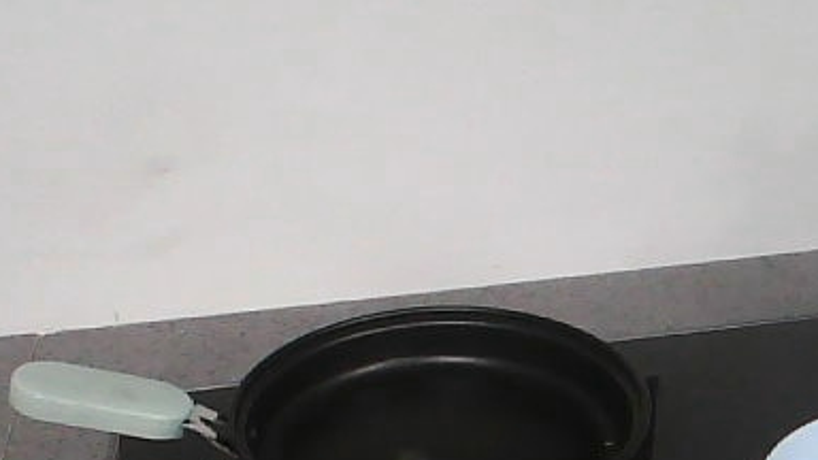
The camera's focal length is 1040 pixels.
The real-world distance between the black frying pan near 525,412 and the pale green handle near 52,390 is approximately 19.5 centimetres.
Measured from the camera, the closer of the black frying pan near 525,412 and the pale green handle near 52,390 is the pale green handle.
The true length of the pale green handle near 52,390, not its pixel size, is 6.4 centimetres.
